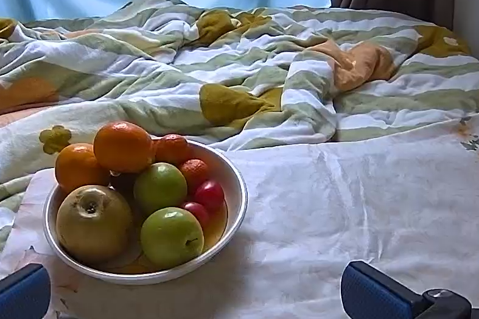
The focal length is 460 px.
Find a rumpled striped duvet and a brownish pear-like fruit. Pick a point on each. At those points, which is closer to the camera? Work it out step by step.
Rumpled striped duvet: pixel (134, 80), depth ≈ 102.1 cm
Brownish pear-like fruit: pixel (93, 223), depth ≈ 37.6 cm
Compare the depths: 37.6 < 102.1
Closer: brownish pear-like fruit
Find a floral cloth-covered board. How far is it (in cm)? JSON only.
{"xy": [408, 226], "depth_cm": 41.5}
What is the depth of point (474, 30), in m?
1.229
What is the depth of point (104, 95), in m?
1.019
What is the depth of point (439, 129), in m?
0.540
